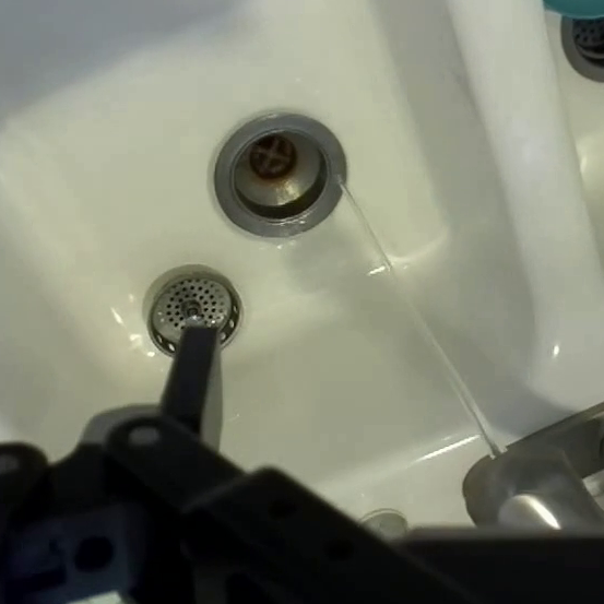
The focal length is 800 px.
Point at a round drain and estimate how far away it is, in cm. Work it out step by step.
Position in the image: (282, 166)
Edge pixels: (220, 205), (340, 145)
Apparent span = √((340 - 220)² + (205 - 145)²) = 134 px
Real span ≈ 11.4 cm
Distance from the camera = focal length × real span / apparent span = 800 × 11.4 / 134 = 68.1 cm
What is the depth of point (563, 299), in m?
0.57
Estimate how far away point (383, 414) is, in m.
0.64
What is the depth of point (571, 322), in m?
0.57
